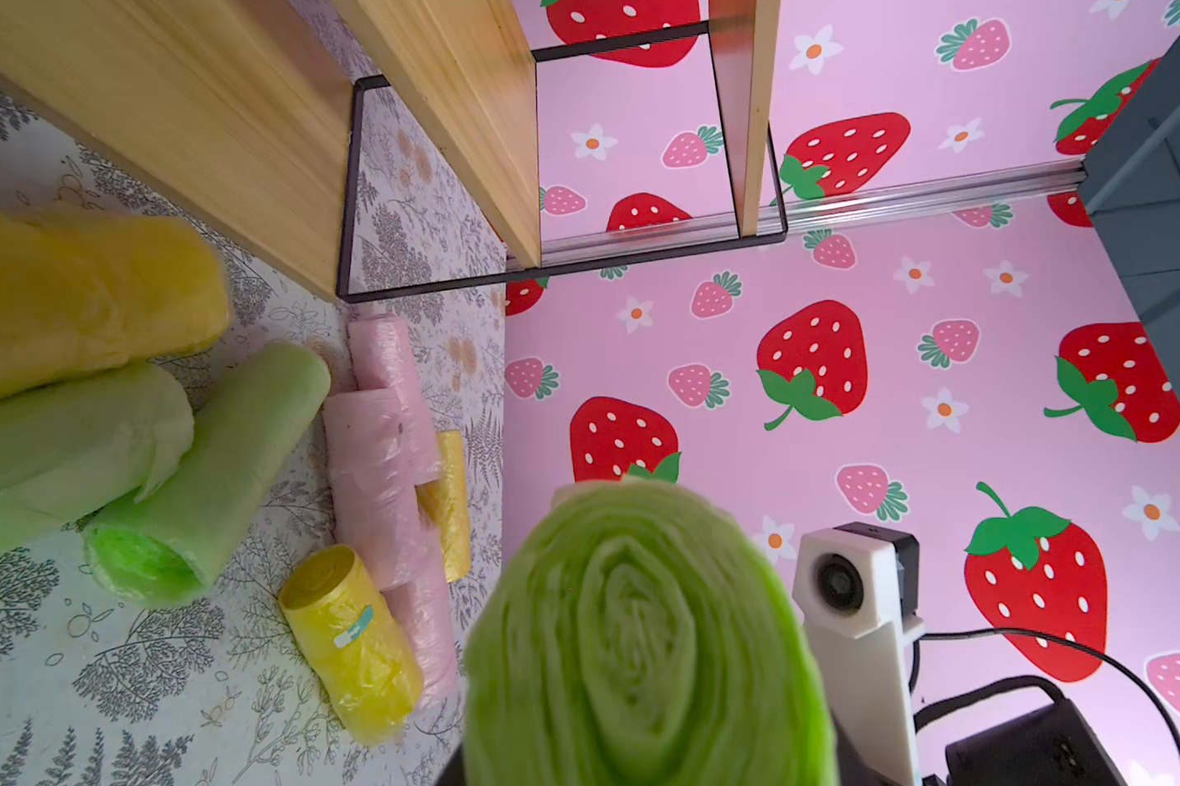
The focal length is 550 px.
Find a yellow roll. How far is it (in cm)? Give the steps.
Position in the image: (352, 642)
Endpoints: (306, 560), (402, 728)
Apparent size = √((402 - 306)² + (728 - 560)²) = 193 px
Physical size ≈ 13.4 cm
Depth = focal length × physical size / apparent size = 550 × 13.4 / 193 = 38.2 cm
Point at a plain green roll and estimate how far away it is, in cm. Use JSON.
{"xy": [161, 542], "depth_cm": 25.4}
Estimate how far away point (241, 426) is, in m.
0.308
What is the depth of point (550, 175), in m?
0.780
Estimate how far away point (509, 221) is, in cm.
36.7
